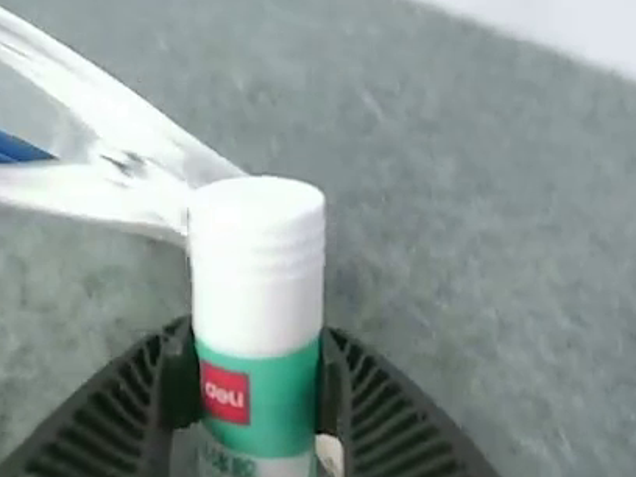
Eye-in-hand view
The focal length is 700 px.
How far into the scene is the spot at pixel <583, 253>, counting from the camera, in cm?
about 37.9 centimetres
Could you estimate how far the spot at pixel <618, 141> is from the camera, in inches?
about 17.2 inches
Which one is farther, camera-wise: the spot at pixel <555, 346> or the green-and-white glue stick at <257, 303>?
the spot at pixel <555, 346>
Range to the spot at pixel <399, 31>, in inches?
about 19.7 inches
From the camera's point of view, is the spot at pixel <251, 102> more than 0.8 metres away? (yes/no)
no
